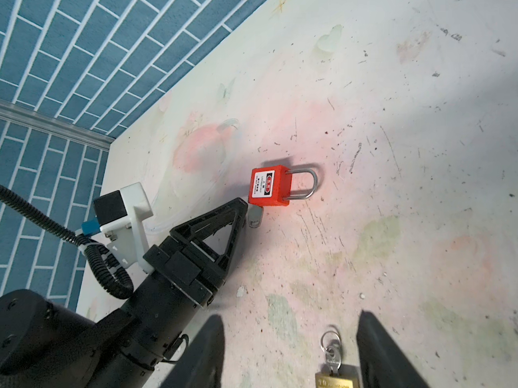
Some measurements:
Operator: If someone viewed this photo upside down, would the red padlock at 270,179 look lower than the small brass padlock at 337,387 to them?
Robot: yes
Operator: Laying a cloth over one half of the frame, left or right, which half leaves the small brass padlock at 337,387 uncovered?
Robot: left
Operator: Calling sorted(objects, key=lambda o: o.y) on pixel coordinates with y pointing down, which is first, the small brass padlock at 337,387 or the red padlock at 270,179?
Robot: the red padlock
